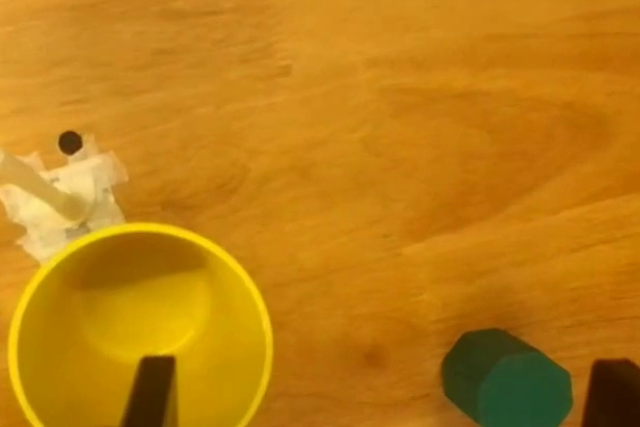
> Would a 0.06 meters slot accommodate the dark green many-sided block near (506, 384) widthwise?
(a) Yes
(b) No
a
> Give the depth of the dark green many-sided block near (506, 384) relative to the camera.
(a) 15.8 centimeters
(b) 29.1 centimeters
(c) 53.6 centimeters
b
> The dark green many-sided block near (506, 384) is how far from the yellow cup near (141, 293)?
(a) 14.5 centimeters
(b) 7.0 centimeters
a
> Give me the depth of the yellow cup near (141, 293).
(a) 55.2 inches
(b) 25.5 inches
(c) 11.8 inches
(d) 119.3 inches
c
